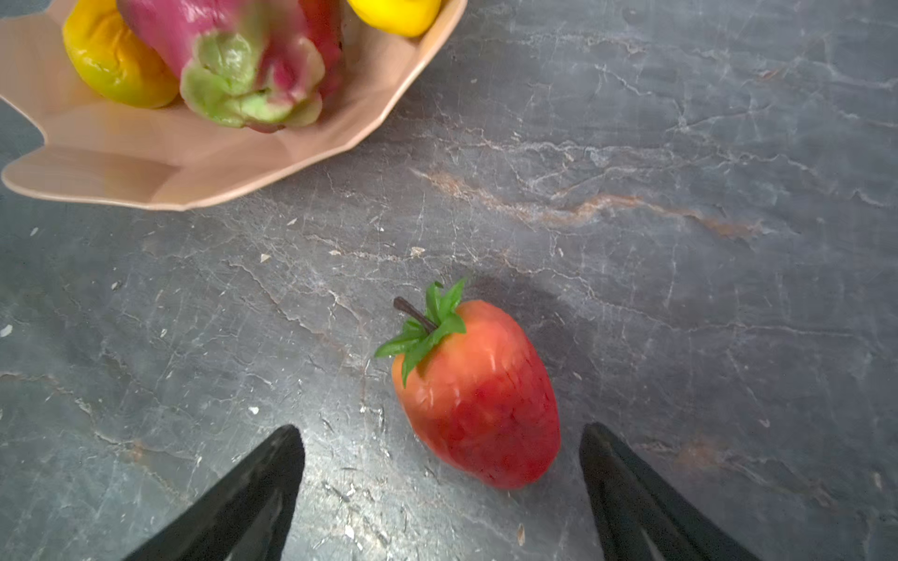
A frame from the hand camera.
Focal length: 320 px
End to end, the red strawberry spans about 78 mm.
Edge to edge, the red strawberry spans 50 mm.
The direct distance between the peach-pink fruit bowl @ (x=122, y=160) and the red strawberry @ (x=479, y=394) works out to 198 mm.
